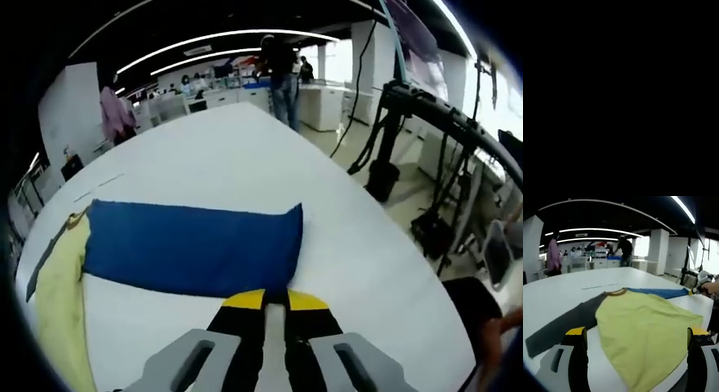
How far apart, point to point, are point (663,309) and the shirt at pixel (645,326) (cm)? Roughly 12.5 cm.
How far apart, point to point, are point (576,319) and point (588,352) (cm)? Roughly 13.2 cm.
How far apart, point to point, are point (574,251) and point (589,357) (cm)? Roughly 638.9 cm.
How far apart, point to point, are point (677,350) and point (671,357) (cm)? Roughly 2.6 cm.
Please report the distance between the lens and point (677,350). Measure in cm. It's 15.0 cm away.
